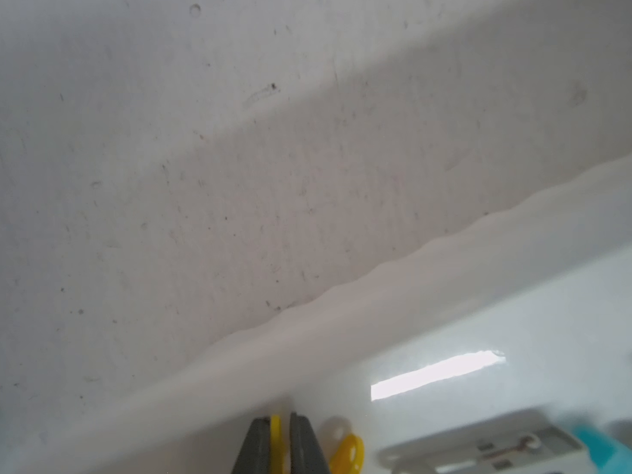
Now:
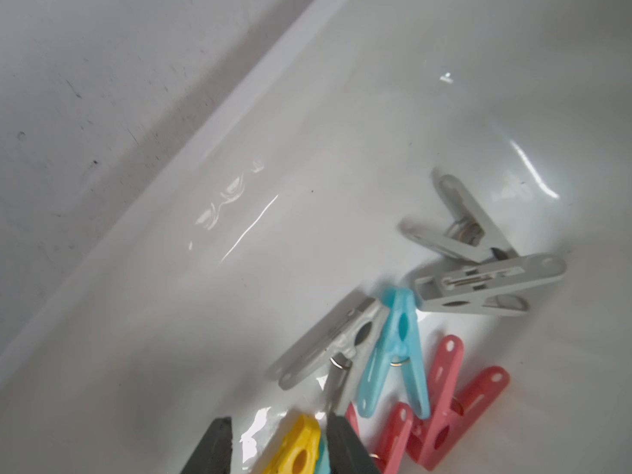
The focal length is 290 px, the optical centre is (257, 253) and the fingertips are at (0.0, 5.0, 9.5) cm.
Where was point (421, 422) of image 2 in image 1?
out of view
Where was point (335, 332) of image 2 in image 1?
[497, 457]
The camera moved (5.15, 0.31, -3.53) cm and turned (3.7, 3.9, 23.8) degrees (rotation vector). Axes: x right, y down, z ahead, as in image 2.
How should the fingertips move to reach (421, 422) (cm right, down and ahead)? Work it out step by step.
In image 1: out of view, so can't triangulate
Depth ≈ 13.6 cm
Right of the camera ≈ 7.7 cm
Down from the camera ≈ 7.4 cm
From the fingertips = (right, down, depth) − fingertips = (7.7, 7.4, 13.6) − (0.0, 5.0, 9.5) = (7.7, 2.4, 4.1) cm
Would closing now pinch that exact spot? no
